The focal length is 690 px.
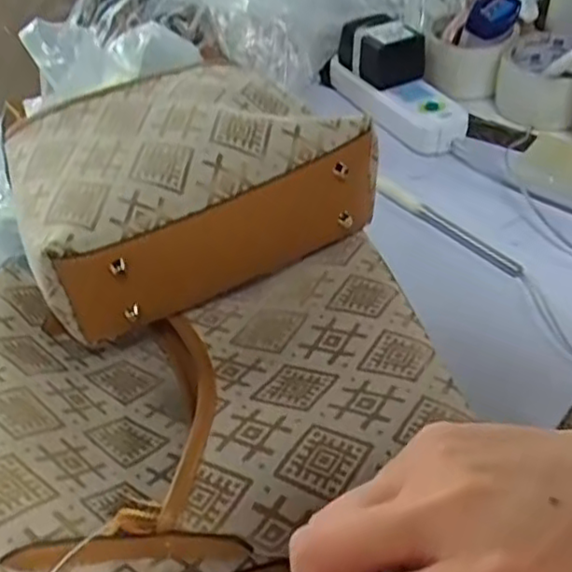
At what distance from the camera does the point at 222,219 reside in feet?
1.235

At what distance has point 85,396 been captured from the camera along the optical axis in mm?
369

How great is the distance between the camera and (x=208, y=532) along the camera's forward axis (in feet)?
0.930

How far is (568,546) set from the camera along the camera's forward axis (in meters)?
0.199

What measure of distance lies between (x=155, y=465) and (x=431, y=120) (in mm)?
385

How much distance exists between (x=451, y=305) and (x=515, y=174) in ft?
0.423

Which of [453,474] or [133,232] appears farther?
[133,232]

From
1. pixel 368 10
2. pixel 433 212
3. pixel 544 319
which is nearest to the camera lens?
pixel 544 319

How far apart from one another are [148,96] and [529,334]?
0.294 m

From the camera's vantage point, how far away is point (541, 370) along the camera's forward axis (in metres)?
0.459

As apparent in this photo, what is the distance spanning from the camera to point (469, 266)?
0.513 m

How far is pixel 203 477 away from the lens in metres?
0.294

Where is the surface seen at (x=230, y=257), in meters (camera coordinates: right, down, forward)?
(-0.032, -0.017, 0.393)

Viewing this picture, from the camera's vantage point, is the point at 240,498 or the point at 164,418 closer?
the point at 240,498

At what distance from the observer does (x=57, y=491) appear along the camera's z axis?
0.986 ft

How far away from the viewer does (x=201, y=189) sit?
13.86 inches

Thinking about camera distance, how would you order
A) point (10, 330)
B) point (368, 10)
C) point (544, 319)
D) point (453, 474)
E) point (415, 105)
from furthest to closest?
1. point (368, 10)
2. point (415, 105)
3. point (544, 319)
4. point (10, 330)
5. point (453, 474)

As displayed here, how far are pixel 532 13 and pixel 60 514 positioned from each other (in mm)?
704

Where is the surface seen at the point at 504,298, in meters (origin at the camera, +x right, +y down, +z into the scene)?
(0.154, 0.009, 0.490)

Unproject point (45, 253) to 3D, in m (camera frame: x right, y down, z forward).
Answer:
(-0.116, -0.016, 0.330)

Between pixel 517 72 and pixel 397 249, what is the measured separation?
20.5 cm

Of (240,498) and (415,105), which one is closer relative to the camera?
(240,498)

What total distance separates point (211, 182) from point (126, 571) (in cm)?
18.8
